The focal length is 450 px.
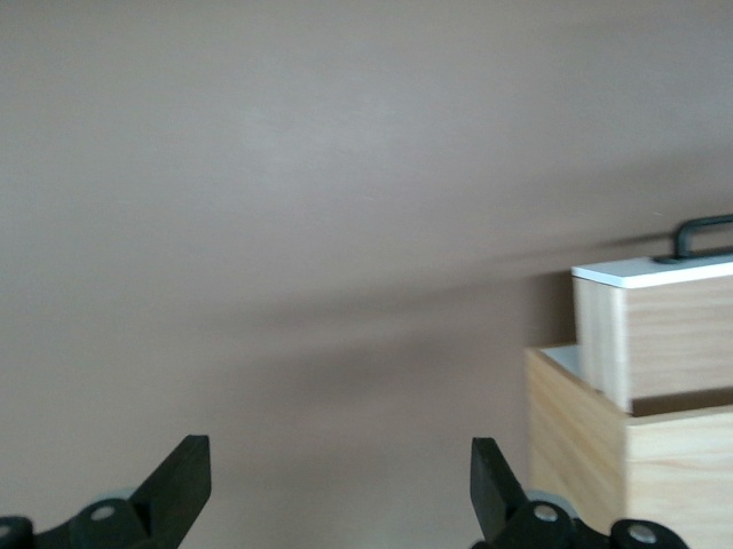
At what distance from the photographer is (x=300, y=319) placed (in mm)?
527

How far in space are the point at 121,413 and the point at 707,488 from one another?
60.3cm

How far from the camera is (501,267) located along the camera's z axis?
53.3 centimetres

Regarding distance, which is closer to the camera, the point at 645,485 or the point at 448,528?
the point at 645,485

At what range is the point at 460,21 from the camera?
477mm

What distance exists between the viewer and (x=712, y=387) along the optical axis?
405mm

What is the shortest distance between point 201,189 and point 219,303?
132 mm

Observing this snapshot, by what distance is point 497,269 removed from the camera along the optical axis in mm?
533

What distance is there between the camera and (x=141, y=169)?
1.586 feet

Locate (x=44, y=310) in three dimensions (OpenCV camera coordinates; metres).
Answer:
(-0.374, 0.036, 0.505)

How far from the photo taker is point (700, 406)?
0.41 metres

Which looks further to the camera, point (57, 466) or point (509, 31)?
point (57, 466)

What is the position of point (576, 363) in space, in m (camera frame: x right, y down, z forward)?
(0.233, 0.095, 0.498)

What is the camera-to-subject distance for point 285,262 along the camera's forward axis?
0.51m

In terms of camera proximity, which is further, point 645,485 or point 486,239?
point 486,239

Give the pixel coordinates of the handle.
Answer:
(701, 233)

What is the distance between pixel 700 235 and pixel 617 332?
265mm

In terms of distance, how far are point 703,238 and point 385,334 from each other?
1.349 feet

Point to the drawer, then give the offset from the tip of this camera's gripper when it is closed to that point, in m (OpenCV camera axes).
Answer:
(676, 333), offset (0.282, -0.014, 0.226)
